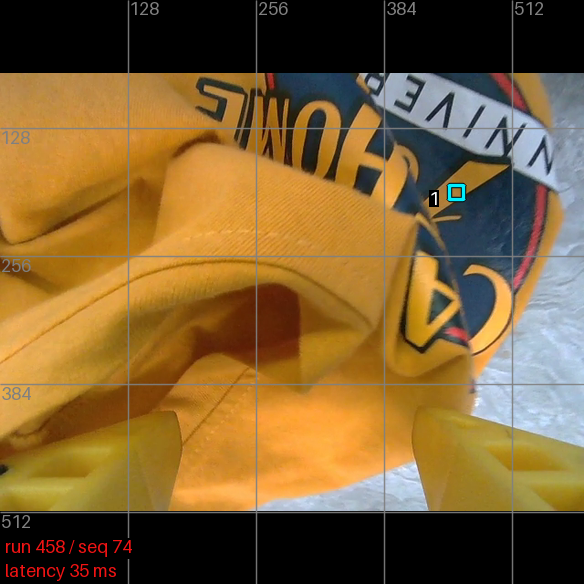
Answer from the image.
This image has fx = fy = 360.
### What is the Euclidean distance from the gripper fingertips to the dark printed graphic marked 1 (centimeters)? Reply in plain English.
The distance from the fingertips to the dark printed graphic marked 1 is 11.0 centimetres.

